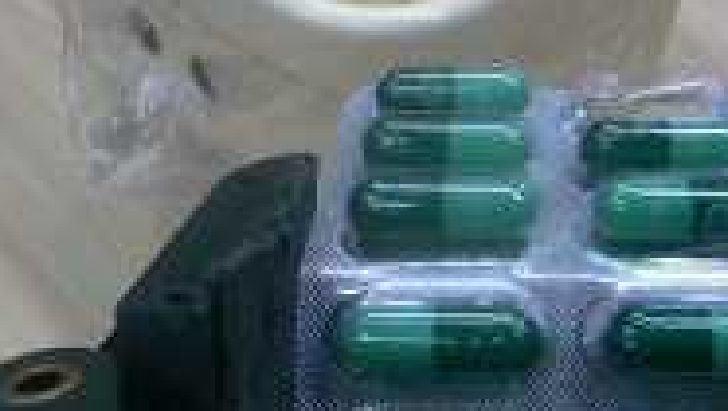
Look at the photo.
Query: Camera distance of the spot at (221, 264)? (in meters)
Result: Approximately 0.075m.
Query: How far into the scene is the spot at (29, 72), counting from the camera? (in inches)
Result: Close to 15.4in.
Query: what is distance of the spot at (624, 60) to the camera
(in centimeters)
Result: Estimated at 22.3cm.
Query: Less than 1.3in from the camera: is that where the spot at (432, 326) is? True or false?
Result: false
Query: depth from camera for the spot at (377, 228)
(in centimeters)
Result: I'd estimate 8.3cm.
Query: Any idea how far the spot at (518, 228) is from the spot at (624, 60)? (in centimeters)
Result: 15.7cm or so.
